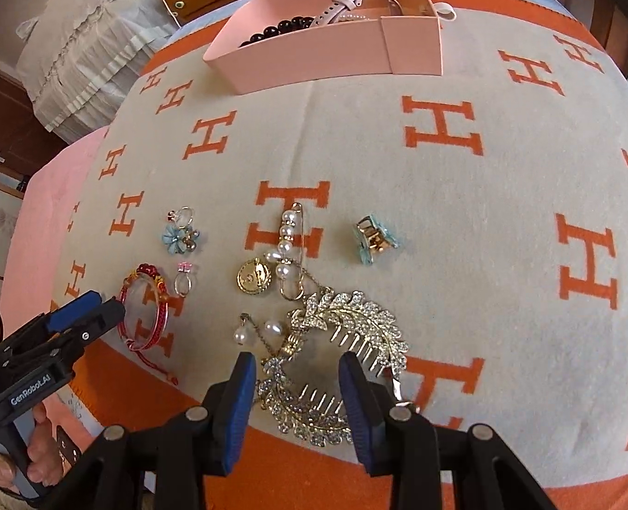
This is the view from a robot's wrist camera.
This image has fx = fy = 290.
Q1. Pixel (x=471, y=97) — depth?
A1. 5.6in

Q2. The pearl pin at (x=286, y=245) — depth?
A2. 5.9in

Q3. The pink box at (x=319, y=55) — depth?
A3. 6.4in

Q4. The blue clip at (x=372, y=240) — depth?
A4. 5.0in

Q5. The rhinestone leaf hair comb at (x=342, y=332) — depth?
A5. 5.1in

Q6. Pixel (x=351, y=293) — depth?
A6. 5.3in

